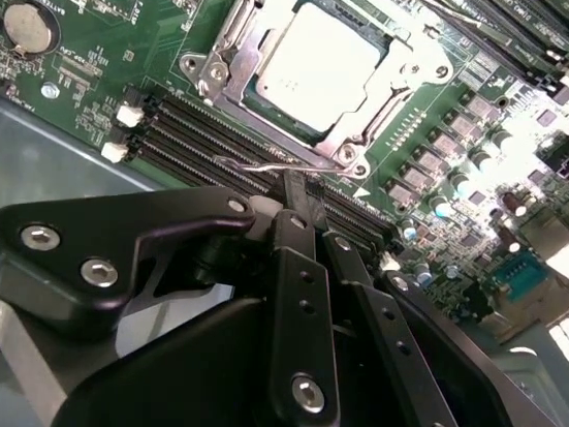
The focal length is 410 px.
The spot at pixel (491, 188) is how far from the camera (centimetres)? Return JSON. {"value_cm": 20.7}
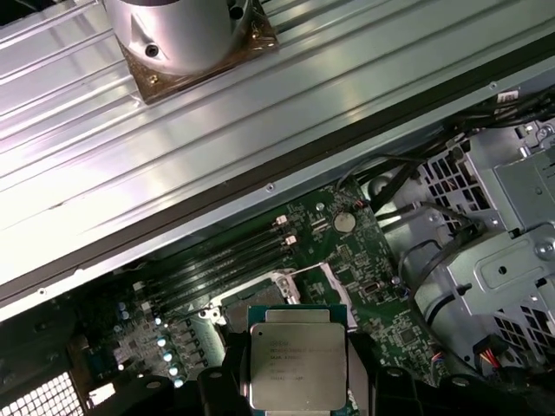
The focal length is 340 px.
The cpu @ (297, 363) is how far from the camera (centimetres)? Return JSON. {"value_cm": 14.9}
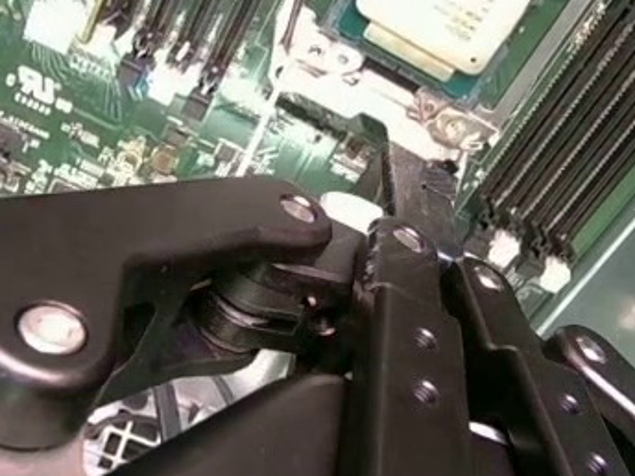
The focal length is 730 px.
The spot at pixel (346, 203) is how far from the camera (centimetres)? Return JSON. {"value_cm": 14.5}
